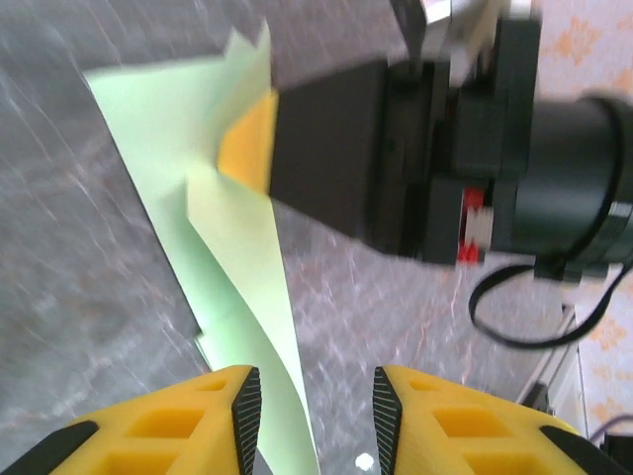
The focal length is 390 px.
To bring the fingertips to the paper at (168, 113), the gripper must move 0.055 meters to the left, 0.051 meters up and 0.078 meters forward.
